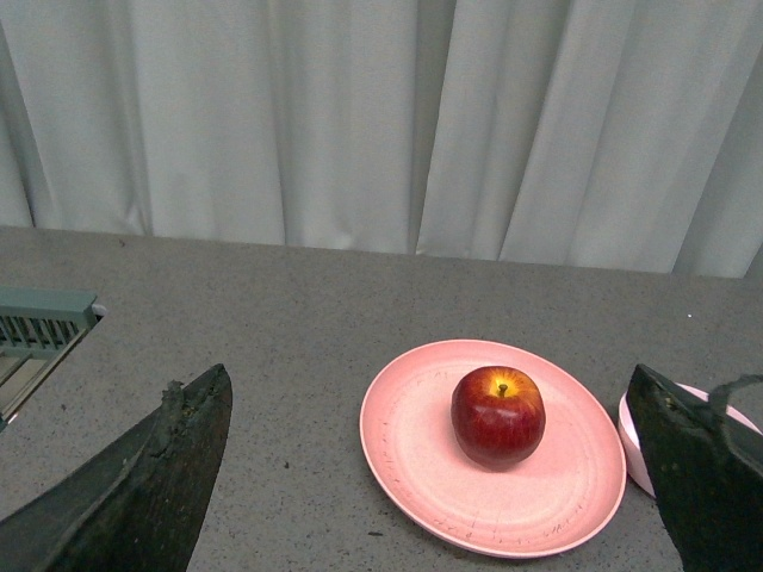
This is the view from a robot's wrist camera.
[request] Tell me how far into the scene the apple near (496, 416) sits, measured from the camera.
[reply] 14.5 inches
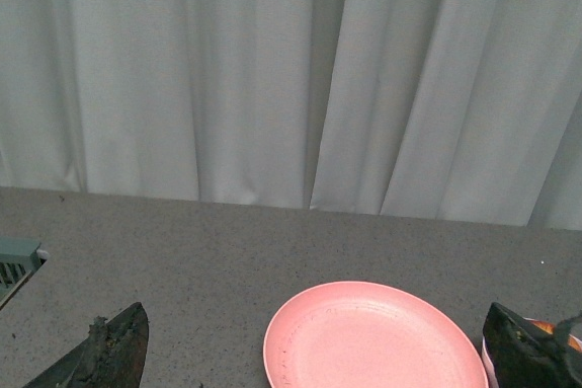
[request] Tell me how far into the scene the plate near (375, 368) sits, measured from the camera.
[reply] 16.8 inches
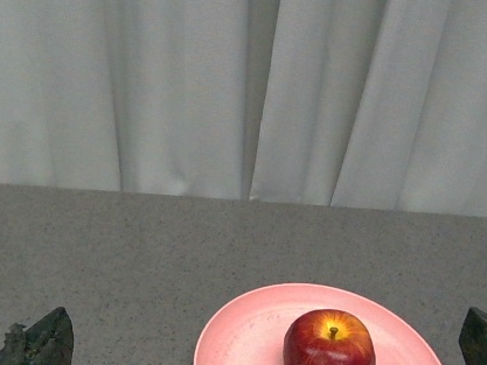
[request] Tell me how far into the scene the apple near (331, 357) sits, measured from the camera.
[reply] 14.4 inches
